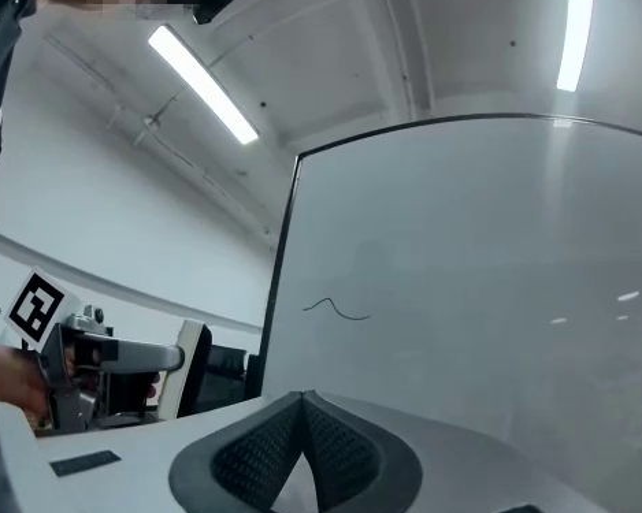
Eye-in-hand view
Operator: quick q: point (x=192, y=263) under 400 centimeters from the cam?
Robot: yes
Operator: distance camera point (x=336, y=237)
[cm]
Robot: around 42.8 centimeters
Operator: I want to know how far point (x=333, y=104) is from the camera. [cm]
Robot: around 202.3 centimeters
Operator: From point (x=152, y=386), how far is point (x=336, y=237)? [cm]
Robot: around 39.7 centimeters
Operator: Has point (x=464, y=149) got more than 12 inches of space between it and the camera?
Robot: yes
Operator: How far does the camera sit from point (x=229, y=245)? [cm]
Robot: around 317.7 centimeters
